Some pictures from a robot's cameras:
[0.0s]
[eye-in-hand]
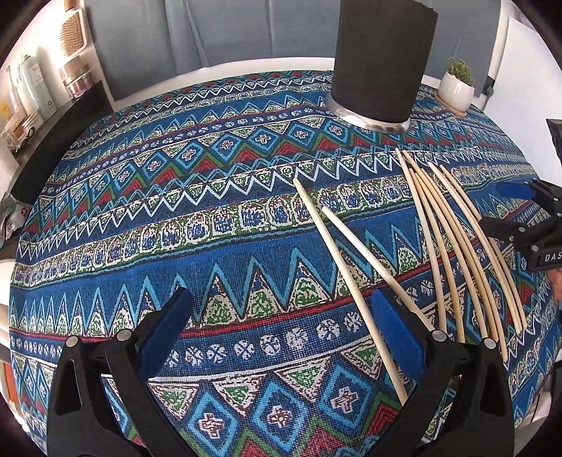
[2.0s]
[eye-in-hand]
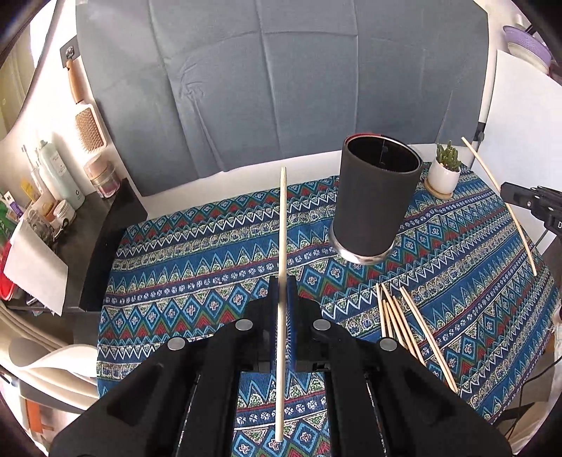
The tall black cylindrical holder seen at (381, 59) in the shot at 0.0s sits 6 inches from the camera.
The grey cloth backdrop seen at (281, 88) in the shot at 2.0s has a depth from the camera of 15 inches.
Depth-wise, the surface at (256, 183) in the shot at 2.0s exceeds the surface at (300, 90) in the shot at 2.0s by 6 inches.
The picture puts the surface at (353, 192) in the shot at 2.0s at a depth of 10 inches.
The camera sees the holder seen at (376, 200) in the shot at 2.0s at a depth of 9 inches.
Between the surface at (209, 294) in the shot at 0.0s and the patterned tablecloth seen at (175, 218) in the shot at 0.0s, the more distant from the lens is the patterned tablecloth seen at (175, 218) in the shot at 0.0s.
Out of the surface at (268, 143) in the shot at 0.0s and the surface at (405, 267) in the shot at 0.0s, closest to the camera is the surface at (405, 267) in the shot at 0.0s.
